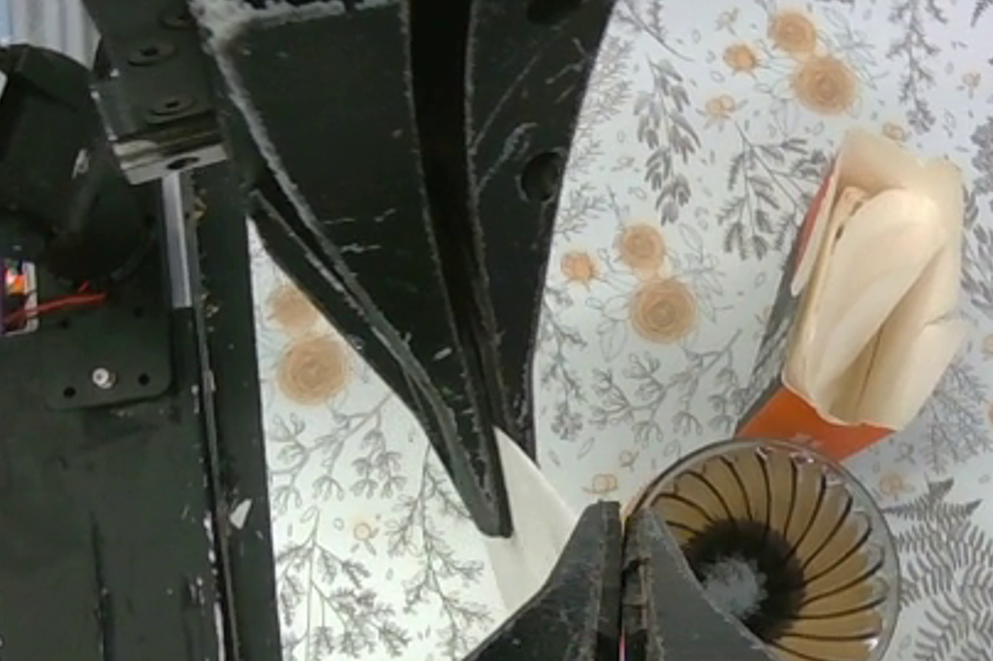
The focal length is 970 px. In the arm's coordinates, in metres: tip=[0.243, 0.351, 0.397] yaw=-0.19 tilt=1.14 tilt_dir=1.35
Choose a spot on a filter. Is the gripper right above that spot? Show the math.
Filter: pixel (537, 522)
Where the gripper would land: (576, 628)
Gap right in the picture ≈ -0.014 m
Gap up in the picture ≈ 0.008 m
Picture right, in the arm's axes = (cos(yaw), sin(yaw)) = (cos(-0.19), sin(-0.19)) = (0.982, -0.189)
Picture up, in the arm's axes = (-sin(yaw), cos(yaw)) = (0.189, 0.982)
Move = gap right · picture right + gap up · picture up = -0.014 · (0.982, -0.189) + 0.008 · (0.189, 0.982) = (-0.012, 0.011) m
New position = tip + move = (0.243, 0.351) + (-0.012, 0.011) = (0.231, 0.362) m
Distance to move = √((-0.012)² + 0.011²) = 0.016 m
Lined up (within 0.02 m)? 0.016 < 0.02, so yes
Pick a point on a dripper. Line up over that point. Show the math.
Dripper: pixel (782, 559)
Where the gripper would land: (576, 628)
Gap right in the picture ≈ 0.089 m
Gap up in the picture ≈ 0.024 m
Picture right, in the arm's axes = (cos(yaw), sin(yaw)) = (cos(-0.19), sin(-0.19)) = (0.982, -0.189)
Picture up, in the arm's axes = (-sin(yaw), cos(yaw)) = (0.189, 0.982)
Move = gap right · picture right + gap up · picture up = 0.089 · (0.982, -0.189) + 0.024 · (0.189, 0.982) = (0.092, 0.007) m
New position = tip + move = (0.243, 0.351) + (0.092, 0.007) = (0.335, 0.358) m
Distance to move = √(0.092² + 0.007²) = 0.092 m
Lined up to begin with (within 0.02 m)? 0.092 ≥ 0.02, so no
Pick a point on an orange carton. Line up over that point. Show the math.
Orange carton: pixel (856, 303)
Where the gripper would land: (576, 628)
Gap right in the picture ≈ 0.127 m
Gap up in the picture ≈ 0.140 m
Picture right, in the arm's axes = (cos(yaw), sin(yaw)) = (cos(-0.19), sin(-0.19)) = (0.982, -0.189)
Picture up, in the arm's axes = (-sin(yaw), cos(yaw)) = (0.189, 0.982)
Move = gap right · picture right + gap up · picture up = 0.127 · (0.982, -0.189) + 0.140 · (0.189, 0.982) = (0.151, 0.113) m
New position = tip + move = (0.243, 0.351) + (0.151, 0.113) = (0.394, 0.464) m
Distance to move = √(0.151² + 0.113²) = 0.189 m
Lined up to begin with (within 0.02 m)? 0.189 ≥ 0.02, so no
